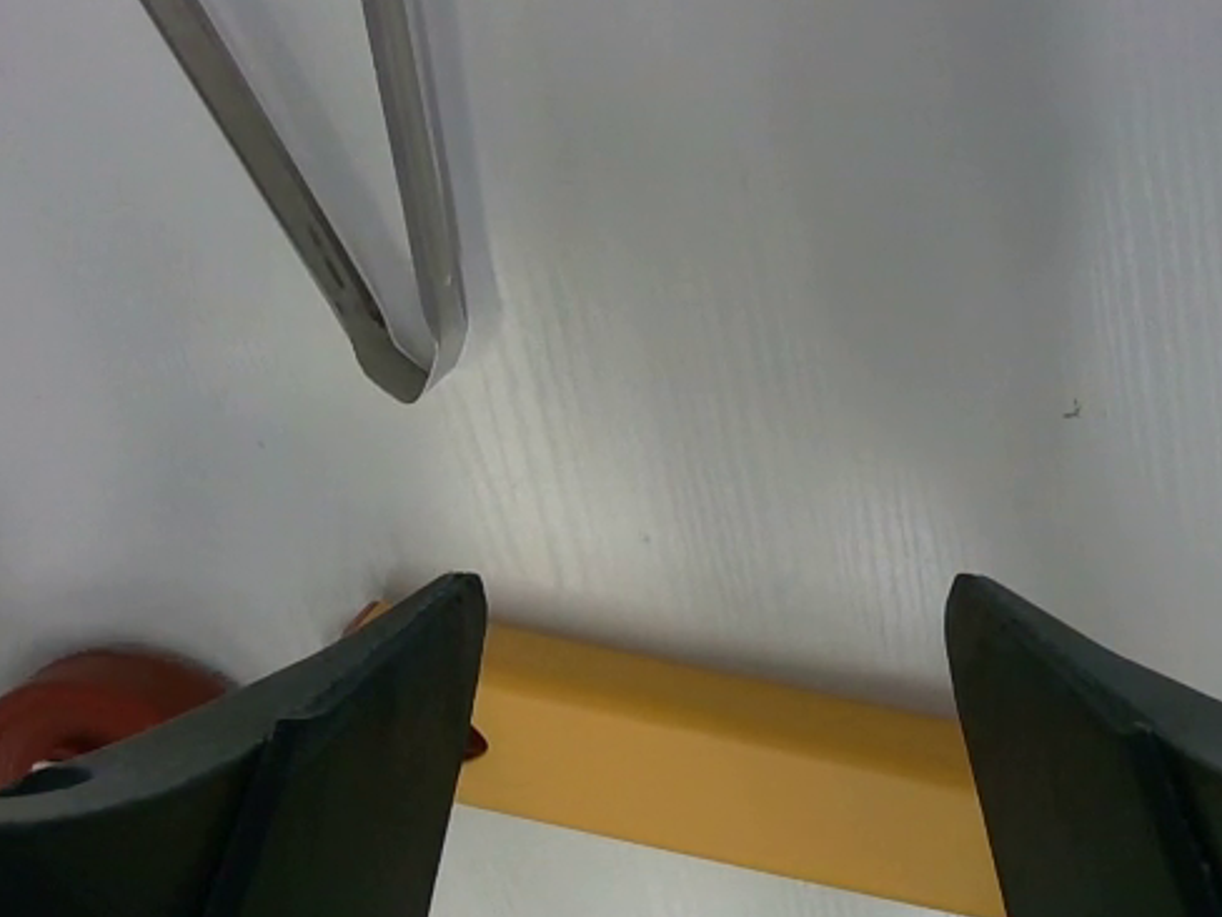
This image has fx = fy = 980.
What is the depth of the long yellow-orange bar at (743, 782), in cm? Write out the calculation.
Actual size ≈ 5.2 cm
Edge pixels: (727, 863), (765, 682)
Size in pixels = √((765 - 727)² + (863 - 682)²) = 185 px
Depth = focal length × actual size / size in pixels = 980 × 5.2 / 185 = 27.5 cm
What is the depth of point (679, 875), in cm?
31.3
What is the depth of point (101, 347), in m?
0.27
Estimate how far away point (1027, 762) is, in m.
0.11
